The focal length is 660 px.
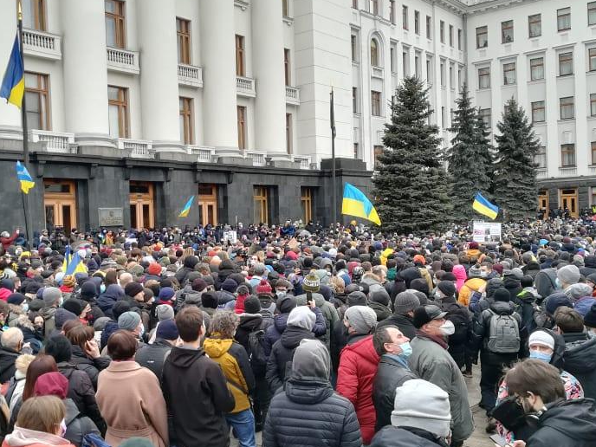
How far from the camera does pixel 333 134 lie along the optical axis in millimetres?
34609

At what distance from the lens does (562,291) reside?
864cm

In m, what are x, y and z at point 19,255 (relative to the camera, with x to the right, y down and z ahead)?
(-6.24, 0.71, 14.45)

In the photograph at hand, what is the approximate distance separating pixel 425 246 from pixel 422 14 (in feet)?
141

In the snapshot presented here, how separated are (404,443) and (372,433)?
7.67 feet

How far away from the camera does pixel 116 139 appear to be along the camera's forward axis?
2860cm

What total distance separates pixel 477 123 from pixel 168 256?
34865 mm

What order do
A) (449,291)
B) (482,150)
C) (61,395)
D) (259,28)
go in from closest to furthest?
(61,395)
(449,291)
(259,28)
(482,150)

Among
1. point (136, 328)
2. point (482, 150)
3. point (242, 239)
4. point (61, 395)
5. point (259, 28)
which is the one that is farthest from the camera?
point (482, 150)

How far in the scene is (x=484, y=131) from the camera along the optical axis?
147 feet

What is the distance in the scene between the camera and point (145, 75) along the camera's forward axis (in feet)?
99.5

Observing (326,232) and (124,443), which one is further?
(326,232)

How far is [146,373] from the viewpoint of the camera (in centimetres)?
477

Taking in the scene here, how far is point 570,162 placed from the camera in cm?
5738

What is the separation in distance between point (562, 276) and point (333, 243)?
10077 mm

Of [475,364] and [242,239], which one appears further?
[242,239]

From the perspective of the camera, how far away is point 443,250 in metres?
15.2

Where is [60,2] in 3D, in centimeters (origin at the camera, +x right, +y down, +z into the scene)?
(-997, -930, 2729)

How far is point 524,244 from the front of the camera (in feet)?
61.2

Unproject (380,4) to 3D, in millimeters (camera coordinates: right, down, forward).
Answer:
(6075, -16186, 49959)

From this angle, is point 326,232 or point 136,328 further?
point 326,232

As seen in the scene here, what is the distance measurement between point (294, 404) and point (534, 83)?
5980cm

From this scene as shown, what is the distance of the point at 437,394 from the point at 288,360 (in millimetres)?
2978
